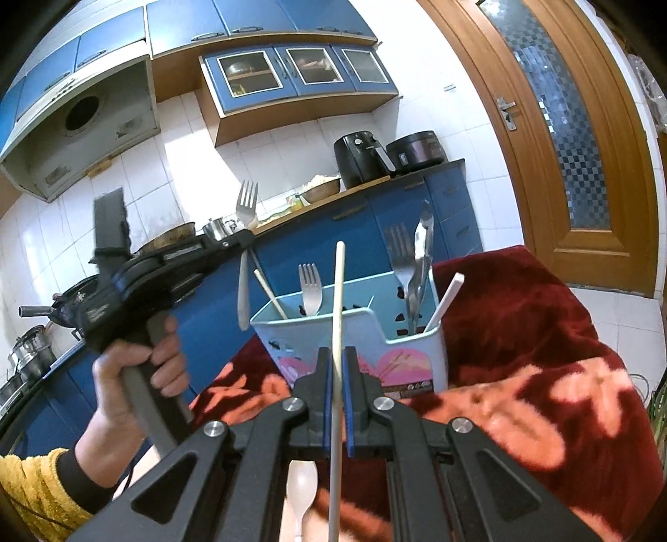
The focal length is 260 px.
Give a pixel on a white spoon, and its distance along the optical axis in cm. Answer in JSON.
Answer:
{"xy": [301, 484], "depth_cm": 16.5}

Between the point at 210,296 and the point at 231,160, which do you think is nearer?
the point at 210,296

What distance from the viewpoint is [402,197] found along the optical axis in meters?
1.00

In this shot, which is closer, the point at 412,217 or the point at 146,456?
the point at 146,456

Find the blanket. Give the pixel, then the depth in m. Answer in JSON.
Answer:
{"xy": [542, 375], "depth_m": 0.159}

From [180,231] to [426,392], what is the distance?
2.813 ft

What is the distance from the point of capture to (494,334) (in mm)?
245

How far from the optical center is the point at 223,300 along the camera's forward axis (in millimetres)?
694

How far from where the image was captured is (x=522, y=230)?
109.6 centimetres

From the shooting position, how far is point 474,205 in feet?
4.24

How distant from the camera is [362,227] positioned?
2.986 feet

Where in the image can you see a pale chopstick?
(339, 300)

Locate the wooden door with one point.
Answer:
(575, 167)

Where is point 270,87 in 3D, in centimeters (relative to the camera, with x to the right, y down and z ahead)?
(-28.2, -89.3, 84.6)

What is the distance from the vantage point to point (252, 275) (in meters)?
0.73

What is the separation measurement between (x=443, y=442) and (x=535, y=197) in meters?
1.42

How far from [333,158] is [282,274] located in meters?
0.95

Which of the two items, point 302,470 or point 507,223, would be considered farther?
point 507,223

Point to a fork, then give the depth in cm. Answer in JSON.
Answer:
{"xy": [311, 288], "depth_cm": 28.2}

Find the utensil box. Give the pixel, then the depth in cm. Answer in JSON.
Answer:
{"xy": [413, 355], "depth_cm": 20.7}

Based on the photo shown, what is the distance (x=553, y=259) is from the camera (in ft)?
3.28

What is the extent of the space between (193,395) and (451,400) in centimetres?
74.9

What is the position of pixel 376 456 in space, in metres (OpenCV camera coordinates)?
(0.013, 0.052, 0.067)
